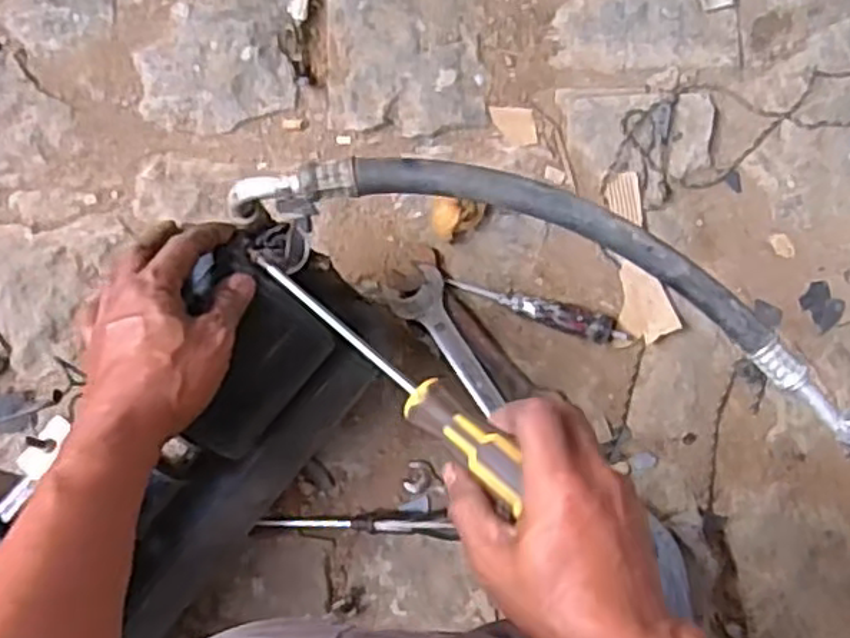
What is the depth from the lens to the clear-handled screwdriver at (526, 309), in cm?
79.8
